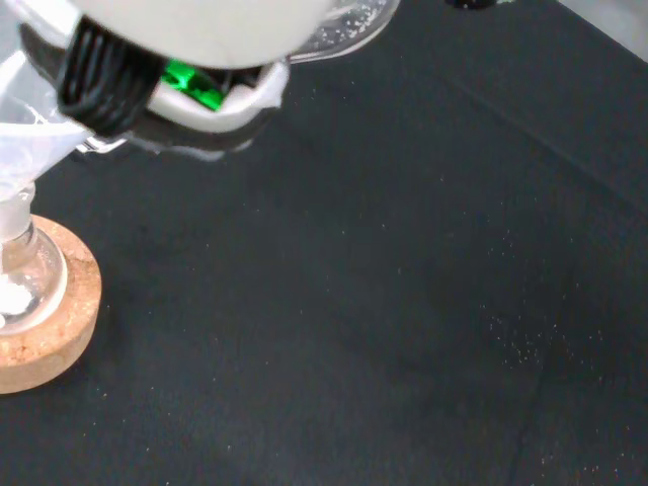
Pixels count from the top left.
(1) Give me the difference in range between the surface at <482, 303> and the surface at <428, 456>, the first being farther. A rough figure will do.
Solution: Close to 0.08 m.
(2) what depth is the surface at <487, 371> at
A rough figure will do.
Solution: 0.38 m, roughly.
(3) Compare the depth of the surface at <247, 463> and the surface at <566, 344>; which is closer to the camera?
Solution: The surface at <247, 463>, by the look of it.
(4) How far is it from the surface at <247, 463> over to the surface at <566, 344>? A rough figure will do.
Solution: Roughly 0.24 m in a straight line.
